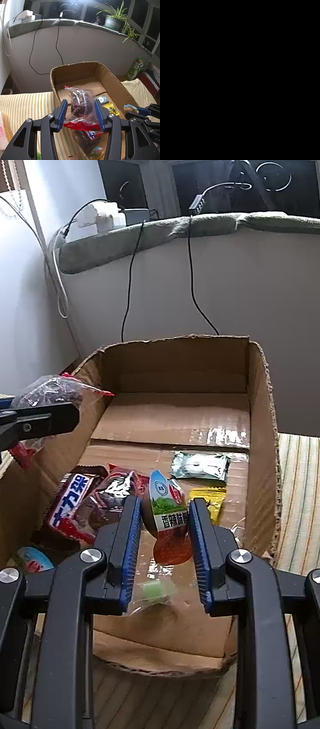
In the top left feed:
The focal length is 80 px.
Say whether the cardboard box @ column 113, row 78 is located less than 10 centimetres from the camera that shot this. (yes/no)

no

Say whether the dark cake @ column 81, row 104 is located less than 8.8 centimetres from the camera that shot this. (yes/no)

no

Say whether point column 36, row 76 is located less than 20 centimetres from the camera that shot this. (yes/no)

no

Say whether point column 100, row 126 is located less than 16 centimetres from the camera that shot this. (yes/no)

yes

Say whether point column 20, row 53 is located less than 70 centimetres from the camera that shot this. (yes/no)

yes

